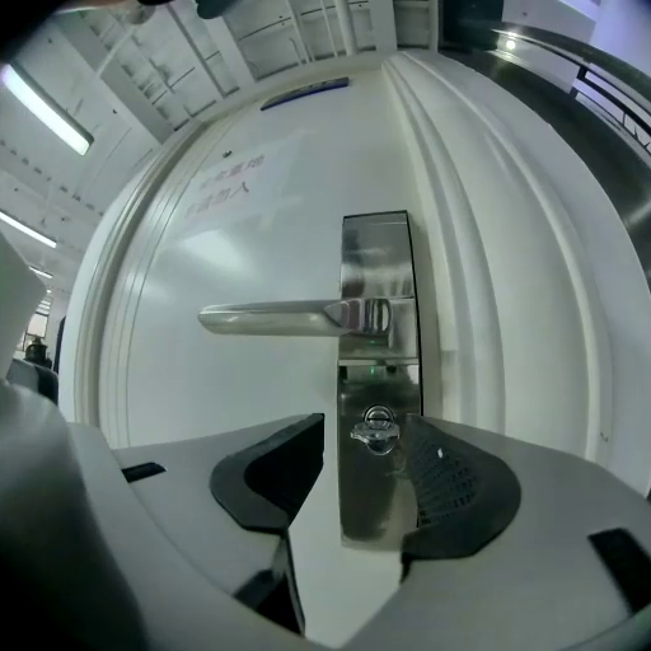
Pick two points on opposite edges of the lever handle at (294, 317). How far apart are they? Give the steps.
Actual size ≈ 2.0 cm
Opposite edges: (294, 301), (294, 335)
Size in pixels = 335 - 301 = 34 px
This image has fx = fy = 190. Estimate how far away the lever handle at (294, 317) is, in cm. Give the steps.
Depth = focal length · actual size / size in pixels = 190 · 2.0 / 34 = 11.2 cm
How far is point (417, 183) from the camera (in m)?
0.181
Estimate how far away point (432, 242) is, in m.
0.152
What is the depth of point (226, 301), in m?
0.198
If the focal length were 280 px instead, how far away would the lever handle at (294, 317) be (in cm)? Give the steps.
Depth = focal length · actual size / size in pixels = 280 · 2.0 / 34 = 16.5 cm
